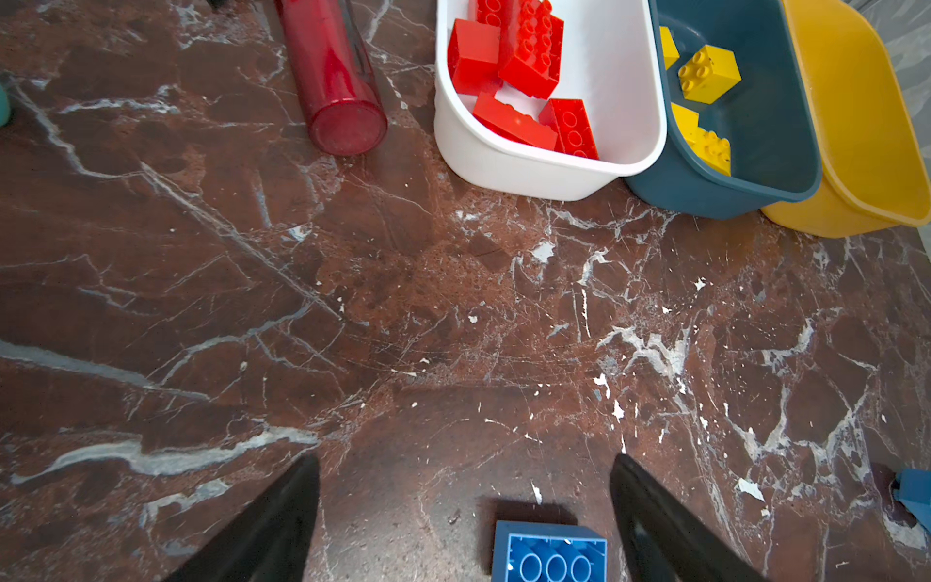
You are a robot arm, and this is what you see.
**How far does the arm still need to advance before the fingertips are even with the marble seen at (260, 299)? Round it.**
Still 11 centimeters.

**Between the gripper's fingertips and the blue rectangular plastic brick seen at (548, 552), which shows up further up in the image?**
The gripper's fingertips are further up in the image.

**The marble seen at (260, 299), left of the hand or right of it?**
From what I can see, left.

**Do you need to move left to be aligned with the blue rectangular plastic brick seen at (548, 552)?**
Nope

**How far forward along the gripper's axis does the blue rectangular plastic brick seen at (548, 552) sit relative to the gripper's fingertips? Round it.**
The blue rectangular plastic brick seen at (548, 552) is 4 centimeters ahead.

